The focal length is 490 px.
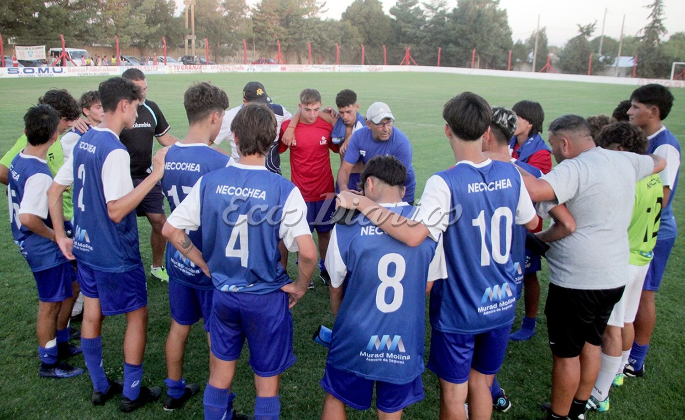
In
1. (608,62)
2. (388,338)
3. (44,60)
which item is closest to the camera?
(388,338)

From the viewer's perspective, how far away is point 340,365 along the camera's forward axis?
2.81 meters

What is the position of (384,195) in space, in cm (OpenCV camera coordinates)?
(24, -8, 281)

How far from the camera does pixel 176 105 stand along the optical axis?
1950cm

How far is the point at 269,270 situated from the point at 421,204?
3.19 feet

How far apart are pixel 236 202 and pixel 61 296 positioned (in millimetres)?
2189

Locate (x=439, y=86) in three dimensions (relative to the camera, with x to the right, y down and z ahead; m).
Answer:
(6.63, -8.45, 33.75)

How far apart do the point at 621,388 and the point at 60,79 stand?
30.8 m

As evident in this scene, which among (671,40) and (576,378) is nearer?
(576,378)

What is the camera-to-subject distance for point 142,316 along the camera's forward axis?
3688mm

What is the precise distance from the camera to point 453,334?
296 centimetres

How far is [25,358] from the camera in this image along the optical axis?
424 cm

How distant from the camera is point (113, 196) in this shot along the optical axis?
328 cm

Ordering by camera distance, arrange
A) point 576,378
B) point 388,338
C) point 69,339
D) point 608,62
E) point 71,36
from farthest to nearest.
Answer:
point 608,62 > point 71,36 > point 69,339 > point 576,378 > point 388,338

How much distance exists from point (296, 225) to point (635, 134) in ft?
8.53

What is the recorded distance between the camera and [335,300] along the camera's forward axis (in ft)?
9.78

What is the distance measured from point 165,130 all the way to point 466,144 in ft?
13.9

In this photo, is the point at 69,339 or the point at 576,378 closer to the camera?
the point at 576,378

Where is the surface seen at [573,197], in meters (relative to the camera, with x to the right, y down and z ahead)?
(1.48, -0.08, 3.17)

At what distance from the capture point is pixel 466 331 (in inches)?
115

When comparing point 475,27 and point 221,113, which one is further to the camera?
point 475,27

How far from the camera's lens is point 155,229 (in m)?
5.79

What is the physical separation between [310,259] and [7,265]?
16.2ft
